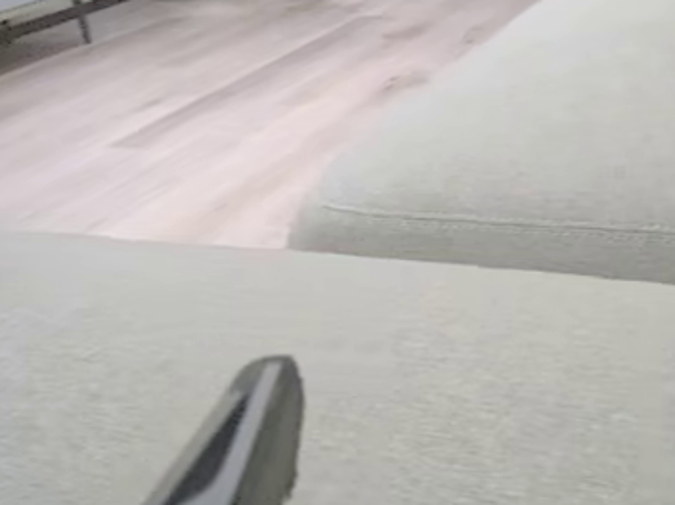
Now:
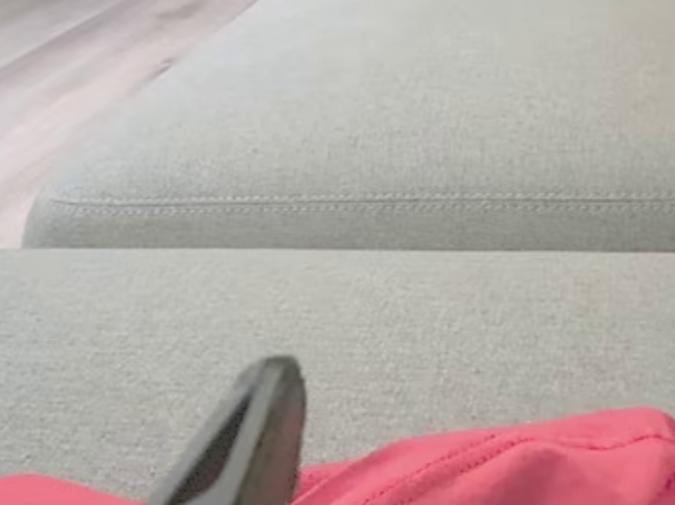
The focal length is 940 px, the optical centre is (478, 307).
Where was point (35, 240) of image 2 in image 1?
[301, 243]
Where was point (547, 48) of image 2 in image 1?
out of view
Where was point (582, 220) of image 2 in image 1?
out of view
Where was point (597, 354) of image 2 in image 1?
out of view
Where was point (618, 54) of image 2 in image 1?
out of view
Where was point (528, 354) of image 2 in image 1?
out of view
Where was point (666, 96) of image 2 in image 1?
out of view
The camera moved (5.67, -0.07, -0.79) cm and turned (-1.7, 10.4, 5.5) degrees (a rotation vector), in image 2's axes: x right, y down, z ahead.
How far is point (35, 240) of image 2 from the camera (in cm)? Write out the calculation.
In image 1: (301, 243)
Lens distortion: small
Without the rotation = (301, 243) rotated by (1.7, -10.4, -5.5) degrees = (108, 237)
Shift in x = 108 - 35 = 73 px
Pixels from centre = 108 - 478 = -370 px
Depth = (focal length * move right - pixels from centre * move ahead) / shift = (940 * 5.67 - (-370) * (-0.79)) / 73 = (5329.8 - 292.3) / 73 = 5037.5 / 73 = 69.0 cm
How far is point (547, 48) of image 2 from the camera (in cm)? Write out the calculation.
In image 1: out of view, so can't triangulate
Depth ≈ 76.9 cm
